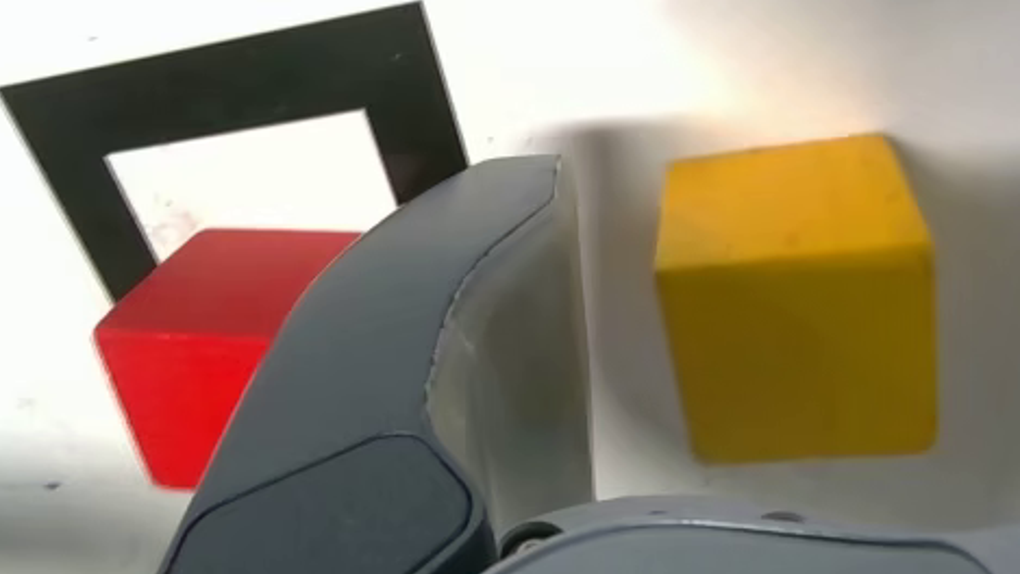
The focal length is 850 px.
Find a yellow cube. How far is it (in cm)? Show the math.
Location: (794, 251)
Edges: (662, 309), (933, 291)
Size in pixels = sqrt((933 - 662)^2 + (309 - 291)^2) = 272 px
Real size: about 3.7 cm
Depth = focal length * real size / size in pixels = 850 * 3.7 / 272 = 11.6 cm
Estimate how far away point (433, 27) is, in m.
0.157
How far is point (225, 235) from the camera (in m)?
0.183
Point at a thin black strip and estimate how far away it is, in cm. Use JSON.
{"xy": [368, 61], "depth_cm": 16.2}
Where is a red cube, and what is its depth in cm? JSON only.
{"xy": [185, 340], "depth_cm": 15.1}
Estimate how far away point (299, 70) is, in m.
0.165
